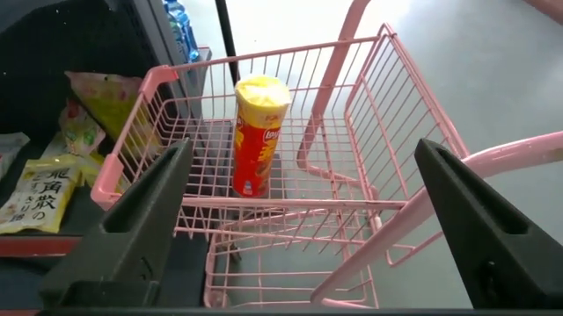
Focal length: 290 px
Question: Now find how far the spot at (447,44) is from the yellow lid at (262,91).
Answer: 2.095 meters

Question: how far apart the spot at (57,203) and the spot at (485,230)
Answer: 0.684 meters

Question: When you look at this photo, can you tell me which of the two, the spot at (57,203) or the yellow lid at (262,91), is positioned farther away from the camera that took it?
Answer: The spot at (57,203)

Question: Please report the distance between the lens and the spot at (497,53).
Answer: 1.869 meters

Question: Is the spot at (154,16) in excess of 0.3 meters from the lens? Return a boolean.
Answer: True

